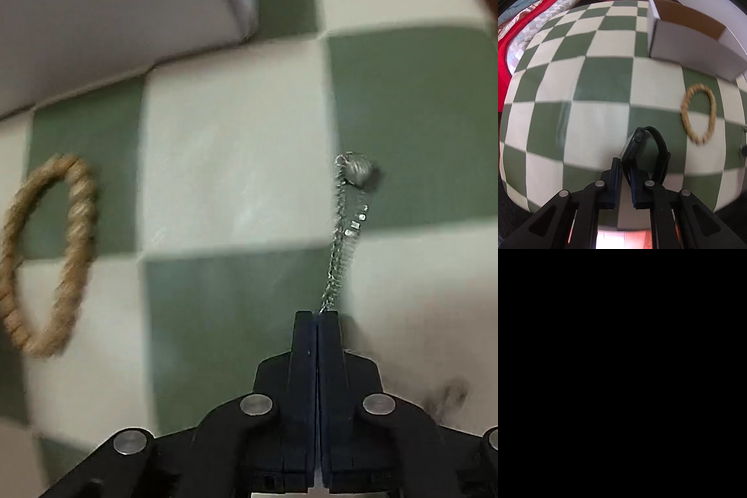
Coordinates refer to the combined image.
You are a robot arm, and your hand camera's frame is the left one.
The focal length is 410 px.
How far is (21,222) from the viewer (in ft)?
0.568

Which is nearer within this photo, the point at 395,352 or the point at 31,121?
the point at 395,352

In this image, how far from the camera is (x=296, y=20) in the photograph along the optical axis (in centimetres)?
14.2

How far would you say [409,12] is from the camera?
0.422 feet

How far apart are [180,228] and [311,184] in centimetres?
5.0

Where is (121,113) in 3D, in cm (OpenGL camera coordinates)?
(-5.6, 5.7, -16.2)

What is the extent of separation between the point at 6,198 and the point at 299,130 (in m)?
0.151

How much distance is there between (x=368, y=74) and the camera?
0.431 ft

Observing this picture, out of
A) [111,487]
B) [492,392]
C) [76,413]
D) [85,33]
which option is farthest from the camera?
[76,413]

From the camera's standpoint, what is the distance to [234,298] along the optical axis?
138 millimetres

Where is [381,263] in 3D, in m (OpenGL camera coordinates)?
(0.042, -0.005, -0.124)

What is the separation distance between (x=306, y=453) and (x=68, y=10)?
0.153 m

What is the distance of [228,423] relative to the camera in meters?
0.071

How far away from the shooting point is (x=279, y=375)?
0.091 m

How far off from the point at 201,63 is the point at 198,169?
0.046 m

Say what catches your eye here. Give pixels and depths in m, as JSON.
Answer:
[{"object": "small round metal pendant", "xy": [357, 168], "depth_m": 0.130}]

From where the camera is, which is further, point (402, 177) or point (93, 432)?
point (93, 432)

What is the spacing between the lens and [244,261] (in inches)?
5.45
